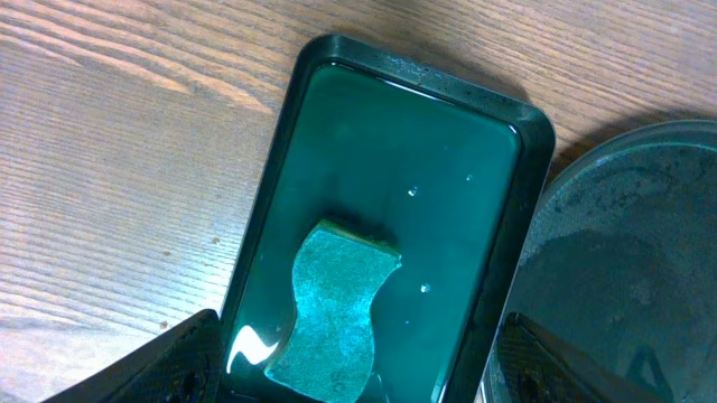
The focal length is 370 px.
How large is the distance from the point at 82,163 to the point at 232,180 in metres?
0.105

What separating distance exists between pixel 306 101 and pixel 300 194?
2.74 inches

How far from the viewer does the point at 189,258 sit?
269 mm

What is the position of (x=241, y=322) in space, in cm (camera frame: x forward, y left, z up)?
(27.2, 9.0, -9.1)

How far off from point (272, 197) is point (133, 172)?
10.1 centimetres

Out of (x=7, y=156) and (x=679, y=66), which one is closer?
(x=7, y=156)

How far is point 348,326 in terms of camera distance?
10.04 inches

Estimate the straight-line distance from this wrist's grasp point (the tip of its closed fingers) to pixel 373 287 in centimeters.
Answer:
16.4

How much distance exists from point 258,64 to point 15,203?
0.197 m

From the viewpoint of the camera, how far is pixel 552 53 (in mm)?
298

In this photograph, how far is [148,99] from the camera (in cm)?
26.1

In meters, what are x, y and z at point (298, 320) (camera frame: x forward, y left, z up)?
(0.255, 0.044, -0.083)

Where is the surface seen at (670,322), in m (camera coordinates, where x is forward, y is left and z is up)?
(0.316, -0.272, -0.106)

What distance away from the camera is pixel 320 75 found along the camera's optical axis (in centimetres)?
27.2

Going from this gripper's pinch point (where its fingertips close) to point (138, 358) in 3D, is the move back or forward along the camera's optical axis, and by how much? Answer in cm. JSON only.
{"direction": "back", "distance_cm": 3.0}

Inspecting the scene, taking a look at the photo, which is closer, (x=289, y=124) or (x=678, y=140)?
(x=289, y=124)

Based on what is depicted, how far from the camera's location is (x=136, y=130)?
261mm

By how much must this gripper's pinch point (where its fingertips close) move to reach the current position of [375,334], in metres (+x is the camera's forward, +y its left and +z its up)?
(0.190, -0.013, -0.070)

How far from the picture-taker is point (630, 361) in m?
0.313

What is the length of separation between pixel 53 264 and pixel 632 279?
1.502 ft

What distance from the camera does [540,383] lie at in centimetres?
7.6

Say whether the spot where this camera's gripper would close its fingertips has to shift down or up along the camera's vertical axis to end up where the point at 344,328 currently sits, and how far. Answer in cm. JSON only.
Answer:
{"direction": "down", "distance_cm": 5.5}

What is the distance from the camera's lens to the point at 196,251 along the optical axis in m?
0.269

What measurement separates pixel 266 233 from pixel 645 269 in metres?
0.322

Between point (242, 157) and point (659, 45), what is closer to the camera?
point (242, 157)
